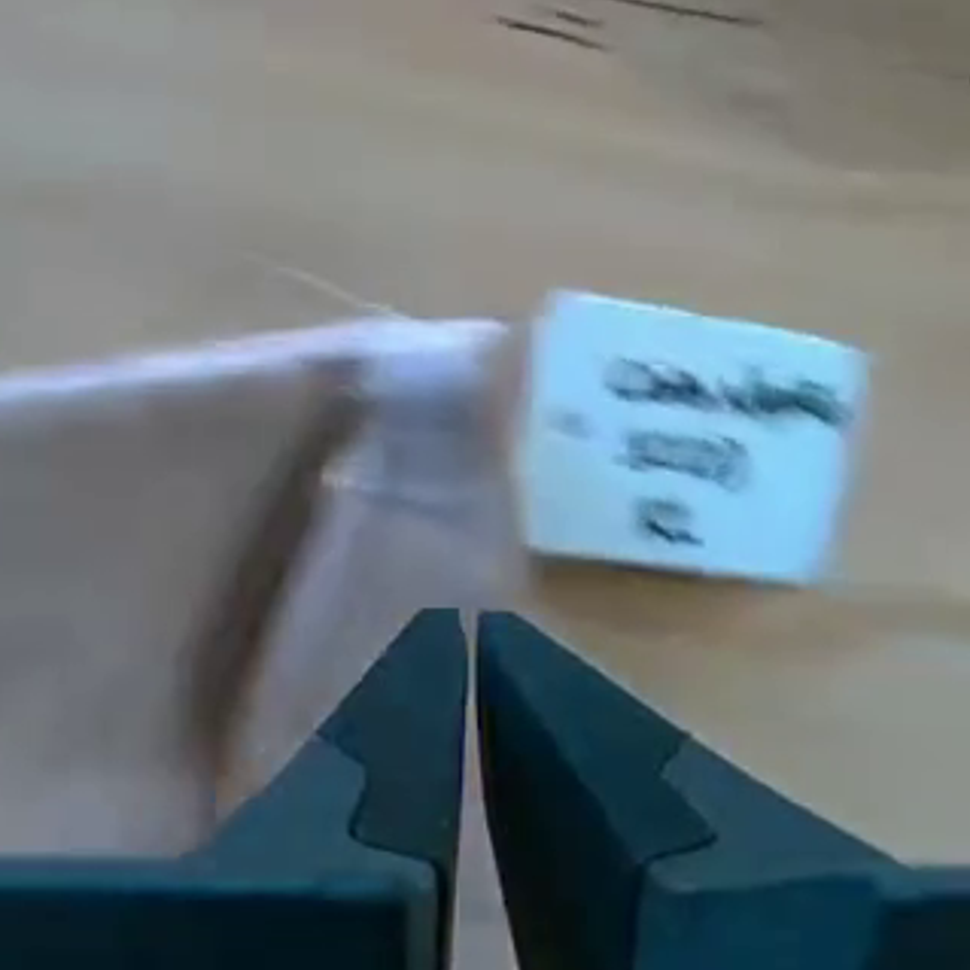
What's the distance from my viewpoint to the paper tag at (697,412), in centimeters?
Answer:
14.2 cm
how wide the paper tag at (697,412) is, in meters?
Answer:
0.049 m
